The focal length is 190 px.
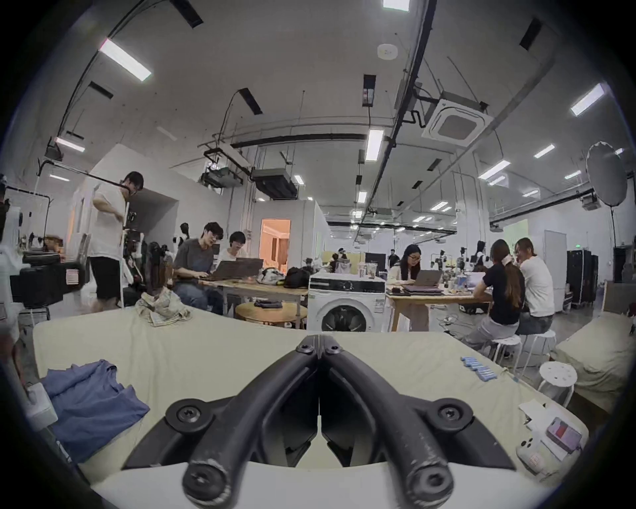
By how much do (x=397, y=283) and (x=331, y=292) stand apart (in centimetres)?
89.7

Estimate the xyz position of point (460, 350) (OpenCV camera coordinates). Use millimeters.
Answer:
(685, 459, 654)

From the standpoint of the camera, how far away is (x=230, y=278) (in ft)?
5.221

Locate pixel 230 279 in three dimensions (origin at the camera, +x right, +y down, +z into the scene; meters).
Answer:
(-0.788, 0.222, 1.573)

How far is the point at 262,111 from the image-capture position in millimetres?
4353

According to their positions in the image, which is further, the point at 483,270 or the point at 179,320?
the point at 483,270

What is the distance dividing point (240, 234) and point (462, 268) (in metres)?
5.188

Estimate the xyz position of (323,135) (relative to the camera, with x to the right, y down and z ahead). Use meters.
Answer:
(0.114, -2.608, 3.605)

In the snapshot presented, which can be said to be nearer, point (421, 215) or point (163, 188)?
point (163, 188)

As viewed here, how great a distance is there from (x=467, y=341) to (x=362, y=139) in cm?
396.7

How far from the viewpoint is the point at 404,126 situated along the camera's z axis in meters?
4.486

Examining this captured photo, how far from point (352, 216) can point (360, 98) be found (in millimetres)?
5094

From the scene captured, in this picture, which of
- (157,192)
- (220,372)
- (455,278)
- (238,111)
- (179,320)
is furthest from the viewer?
(238,111)

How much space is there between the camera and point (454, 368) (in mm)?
515

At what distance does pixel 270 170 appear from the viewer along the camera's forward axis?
16.815 ft

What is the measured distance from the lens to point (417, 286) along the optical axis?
1.547m

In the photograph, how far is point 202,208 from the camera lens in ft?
16.432

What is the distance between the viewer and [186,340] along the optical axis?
64.3 centimetres

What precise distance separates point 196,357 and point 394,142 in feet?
15.013

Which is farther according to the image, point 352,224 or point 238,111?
point 352,224

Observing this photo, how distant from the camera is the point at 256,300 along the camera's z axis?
2130mm

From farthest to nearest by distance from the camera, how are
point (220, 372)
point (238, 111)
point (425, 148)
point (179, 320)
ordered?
point (425, 148) > point (238, 111) > point (179, 320) > point (220, 372)

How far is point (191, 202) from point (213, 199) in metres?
0.988
